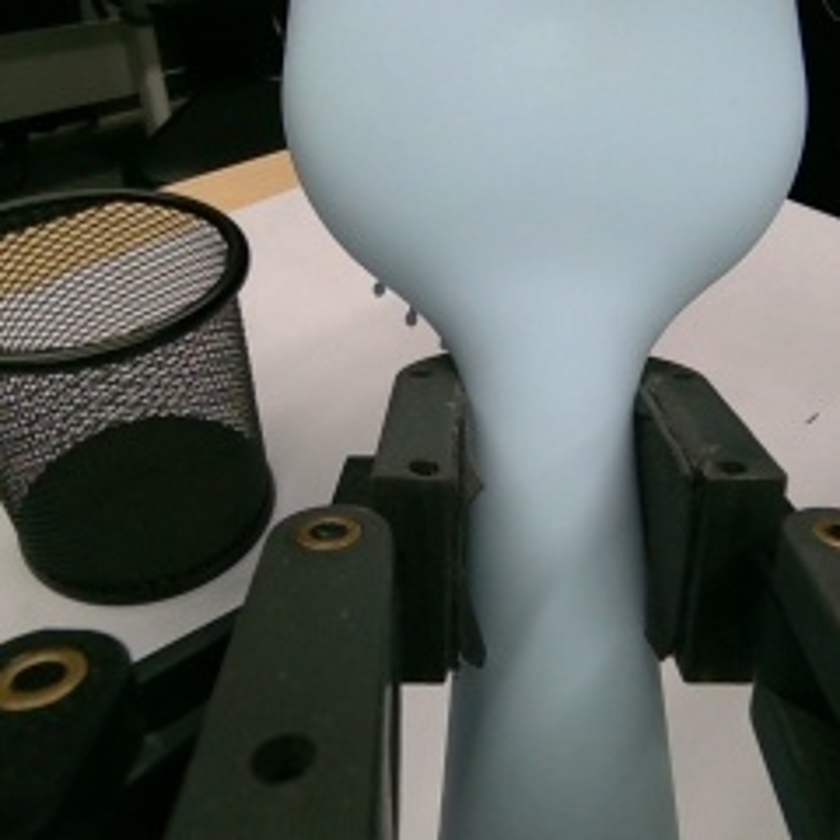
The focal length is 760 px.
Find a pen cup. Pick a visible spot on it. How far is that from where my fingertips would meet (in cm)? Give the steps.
Where the fingertips would meet: at (560, 434), depth ≈ 11.2 cm
Pen cup: at (64, 306), depth ≈ 23.8 cm
Ahead = object depth - fingertip depth = 23.8 - 11.2 = 12.6 cm
Right of the fingertips ≈ -14.5 cm
Down from the fingertips ≈ -3.8 cm
Straight-line distance = sqrt(ahead^2 + right^2 + down^2) = sqrt(12.6^2 + (-14.5)^2 + (-3.8)^2) = 19.6 cm
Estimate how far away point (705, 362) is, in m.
0.356
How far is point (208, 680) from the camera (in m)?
0.069
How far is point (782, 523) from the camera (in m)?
0.081
